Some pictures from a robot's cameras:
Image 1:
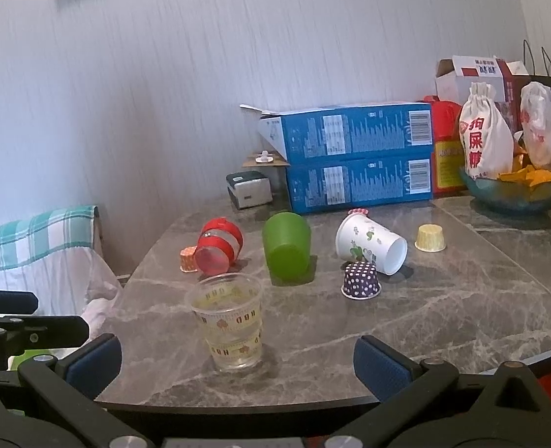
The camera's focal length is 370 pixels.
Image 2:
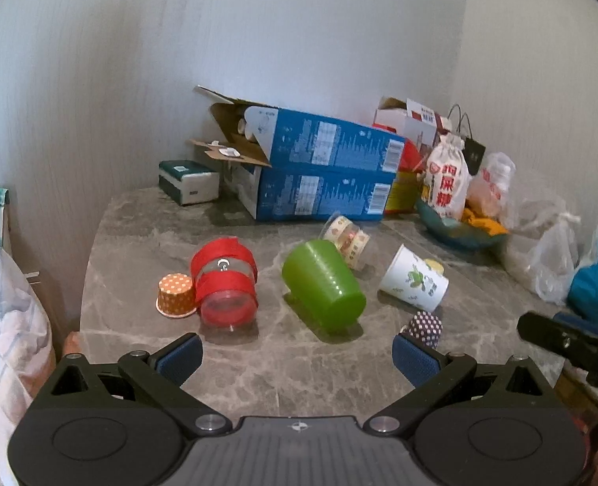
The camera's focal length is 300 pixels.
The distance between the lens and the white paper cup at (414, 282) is 13 inches.
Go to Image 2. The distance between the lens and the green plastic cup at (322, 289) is 11 inches.
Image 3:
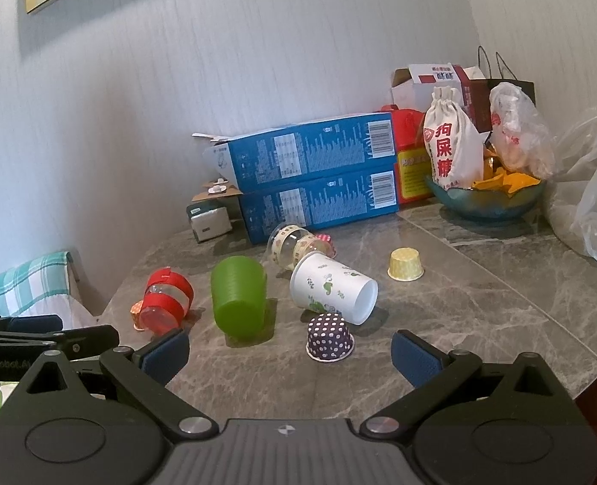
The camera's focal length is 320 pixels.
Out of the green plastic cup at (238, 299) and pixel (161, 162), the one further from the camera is pixel (161, 162).
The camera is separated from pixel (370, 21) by 28 inches.
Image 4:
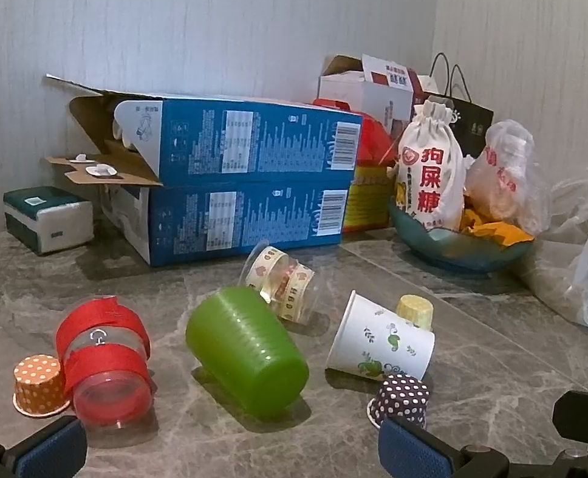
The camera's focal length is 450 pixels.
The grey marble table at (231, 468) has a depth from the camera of 10 inches.
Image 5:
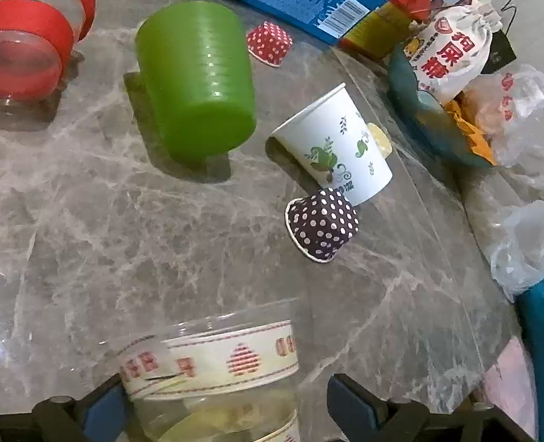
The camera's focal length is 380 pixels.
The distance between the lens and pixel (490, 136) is 20 inches.
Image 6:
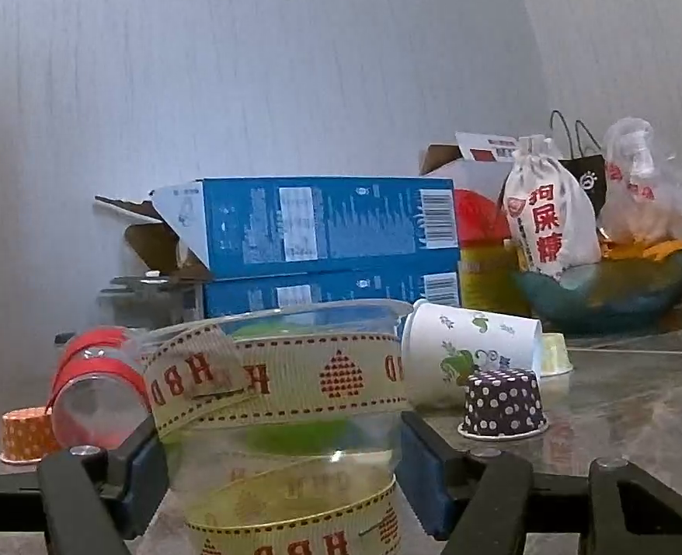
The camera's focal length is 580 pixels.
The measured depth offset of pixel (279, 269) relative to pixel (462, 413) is 10 inches.
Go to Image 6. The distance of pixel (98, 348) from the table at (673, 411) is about 13 inches.
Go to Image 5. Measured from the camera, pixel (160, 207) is 8 inches away.
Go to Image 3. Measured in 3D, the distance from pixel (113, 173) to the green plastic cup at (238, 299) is 25 inches.
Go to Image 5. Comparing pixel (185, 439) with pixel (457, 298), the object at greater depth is pixel (457, 298).
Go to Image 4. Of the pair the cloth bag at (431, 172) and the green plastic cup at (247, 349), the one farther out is the cloth bag.
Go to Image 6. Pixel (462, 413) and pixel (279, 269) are 12 inches apart.
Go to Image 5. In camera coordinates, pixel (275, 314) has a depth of 8 inches.
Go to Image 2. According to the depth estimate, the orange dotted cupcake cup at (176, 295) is 11 inches from the camera.
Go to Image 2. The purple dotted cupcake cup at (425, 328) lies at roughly 11 inches from the camera.
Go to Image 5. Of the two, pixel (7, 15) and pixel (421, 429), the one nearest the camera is pixel (421, 429).
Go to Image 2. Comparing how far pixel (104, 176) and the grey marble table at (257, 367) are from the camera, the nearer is the grey marble table at (257, 367).
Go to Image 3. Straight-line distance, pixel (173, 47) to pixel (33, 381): 33 inches.
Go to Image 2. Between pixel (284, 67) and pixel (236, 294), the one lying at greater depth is pixel (284, 67).
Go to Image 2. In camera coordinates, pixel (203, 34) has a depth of 20 inches.
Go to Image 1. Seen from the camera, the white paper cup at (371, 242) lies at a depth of 18 inches.
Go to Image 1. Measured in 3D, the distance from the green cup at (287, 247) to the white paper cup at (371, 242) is 4 inches.
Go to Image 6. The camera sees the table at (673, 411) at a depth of 11 inches.
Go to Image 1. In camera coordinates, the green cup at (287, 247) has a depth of 18 inches.
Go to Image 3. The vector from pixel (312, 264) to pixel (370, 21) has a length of 30 inches.
